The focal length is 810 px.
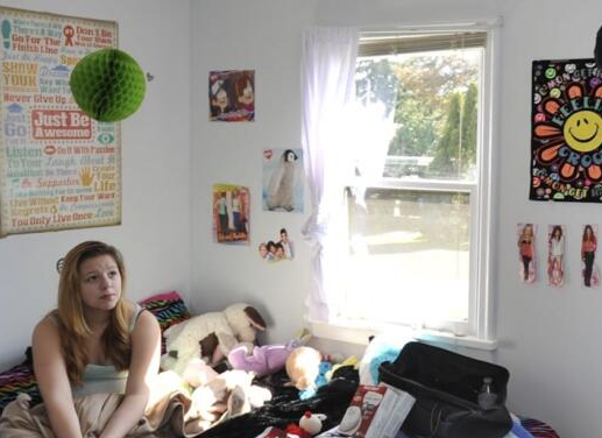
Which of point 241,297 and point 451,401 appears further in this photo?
point 241,297

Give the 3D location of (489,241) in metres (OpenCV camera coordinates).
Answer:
(0.75, 0.09, 3.16)

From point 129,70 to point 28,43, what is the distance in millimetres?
900

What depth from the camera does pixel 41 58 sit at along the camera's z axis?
11.8 feet

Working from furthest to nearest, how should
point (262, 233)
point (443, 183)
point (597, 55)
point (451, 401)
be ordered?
1. point (262, 233)
2. point (443, 183)
3. point (451, 401)
4. point (597, 55)

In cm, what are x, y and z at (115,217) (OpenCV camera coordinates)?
(-82, -1, 394)

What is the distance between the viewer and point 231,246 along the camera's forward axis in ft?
13.5

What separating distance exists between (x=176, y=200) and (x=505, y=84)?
184cm

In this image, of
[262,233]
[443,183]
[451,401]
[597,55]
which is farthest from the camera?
[262,233]

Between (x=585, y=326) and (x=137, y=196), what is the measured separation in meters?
2.17

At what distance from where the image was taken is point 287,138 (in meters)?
3.84

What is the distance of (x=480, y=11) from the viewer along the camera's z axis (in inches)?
123

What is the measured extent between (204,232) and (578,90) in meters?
2.07

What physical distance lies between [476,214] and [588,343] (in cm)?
68

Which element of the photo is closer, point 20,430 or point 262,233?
point 20,430

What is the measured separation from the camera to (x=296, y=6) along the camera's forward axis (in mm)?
3747

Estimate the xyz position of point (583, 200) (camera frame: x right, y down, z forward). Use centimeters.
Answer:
(106, -7, 291)

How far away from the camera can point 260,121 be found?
12.9ft

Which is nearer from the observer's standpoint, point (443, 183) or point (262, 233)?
point (443, 183)

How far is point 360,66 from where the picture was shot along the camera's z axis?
359 cm

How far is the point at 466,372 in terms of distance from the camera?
295cm

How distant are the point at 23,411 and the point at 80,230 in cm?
107

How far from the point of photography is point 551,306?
9.96 ft
